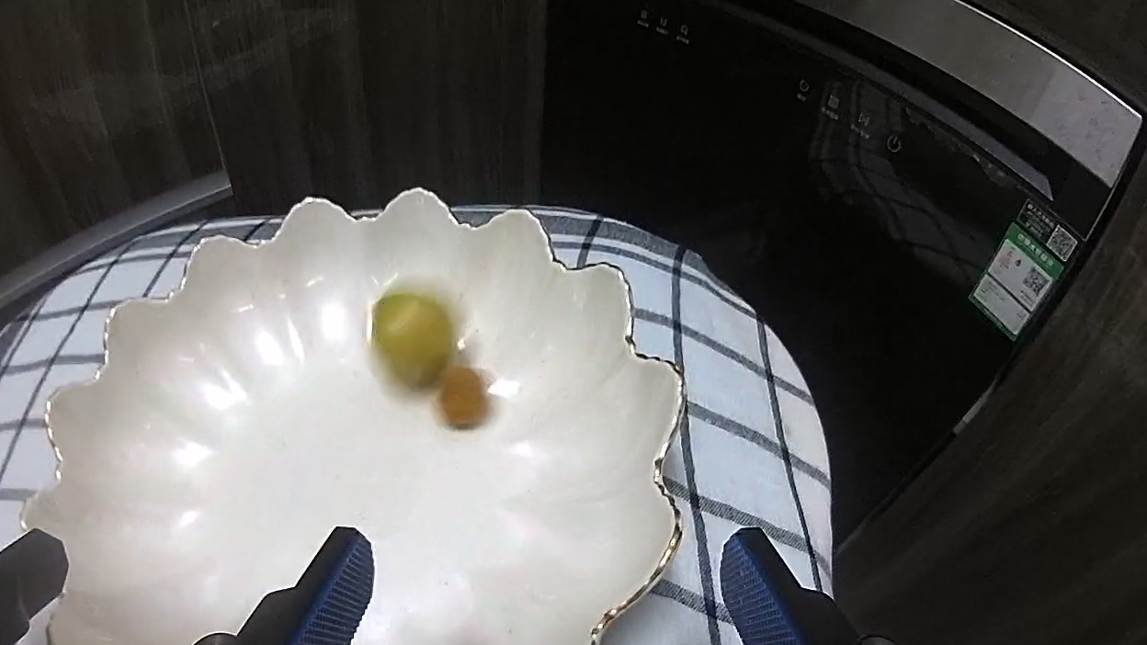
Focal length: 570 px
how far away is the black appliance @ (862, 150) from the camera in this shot The distance from the camera to the black appliance @ (862, 150) is 32.8 centimetres.
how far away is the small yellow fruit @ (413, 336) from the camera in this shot The distance from the camera to the small yellow fruit @ (413, 336) is 26.9 centimetres.
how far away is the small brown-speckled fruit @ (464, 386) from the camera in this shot The distance from the camera to the small brown-speckled fruit @ (464, 386) is 27.5 centimetres.
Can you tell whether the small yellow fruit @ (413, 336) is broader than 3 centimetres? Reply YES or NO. YES
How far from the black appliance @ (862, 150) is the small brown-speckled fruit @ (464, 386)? The 3D distance between the small brown-speckled fruit @ (464, 386) and the black appliance @ (862, 150) comes to 31.2 centimetres.
